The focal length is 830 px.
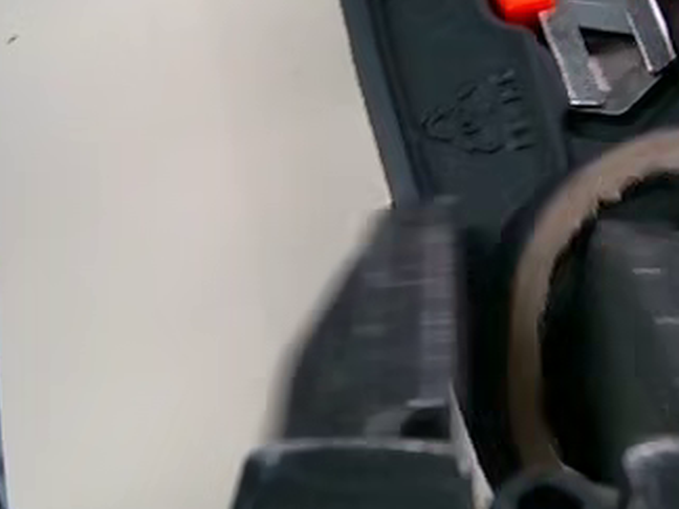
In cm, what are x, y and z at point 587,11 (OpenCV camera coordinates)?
(3.9, -3.8, 12.6)

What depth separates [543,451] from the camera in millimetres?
90

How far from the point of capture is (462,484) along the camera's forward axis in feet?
0.203

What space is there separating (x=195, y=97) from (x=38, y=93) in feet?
0.109

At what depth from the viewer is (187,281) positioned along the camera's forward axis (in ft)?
0.520

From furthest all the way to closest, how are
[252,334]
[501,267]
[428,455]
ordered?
1. [252,334]
2. [501,267]
3. [428,455]

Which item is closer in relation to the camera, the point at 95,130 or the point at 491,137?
the point at 491,137

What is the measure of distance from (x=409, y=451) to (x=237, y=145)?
107 mm

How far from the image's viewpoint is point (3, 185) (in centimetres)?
17.3

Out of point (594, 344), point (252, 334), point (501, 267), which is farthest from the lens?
point (252, 334)

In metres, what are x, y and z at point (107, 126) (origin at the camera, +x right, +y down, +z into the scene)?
(-0.045, -0.025, 0.171)

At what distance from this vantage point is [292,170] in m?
0.159

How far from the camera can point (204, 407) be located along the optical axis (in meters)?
0.152

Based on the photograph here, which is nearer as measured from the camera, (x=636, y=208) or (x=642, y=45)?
(x=636, y=208)

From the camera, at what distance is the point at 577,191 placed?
0.337 ft

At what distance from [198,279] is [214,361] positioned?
0.051 feet

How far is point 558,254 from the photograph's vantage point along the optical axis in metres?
0.098

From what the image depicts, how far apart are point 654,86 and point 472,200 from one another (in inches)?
1.31

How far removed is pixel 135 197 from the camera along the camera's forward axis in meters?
0.166

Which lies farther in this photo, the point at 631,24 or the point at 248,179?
the point at 248,179

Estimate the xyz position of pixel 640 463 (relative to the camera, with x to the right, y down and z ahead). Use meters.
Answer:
(0.023, 0.016, 0.062)

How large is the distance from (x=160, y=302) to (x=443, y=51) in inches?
2.74

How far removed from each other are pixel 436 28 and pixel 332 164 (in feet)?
0.123
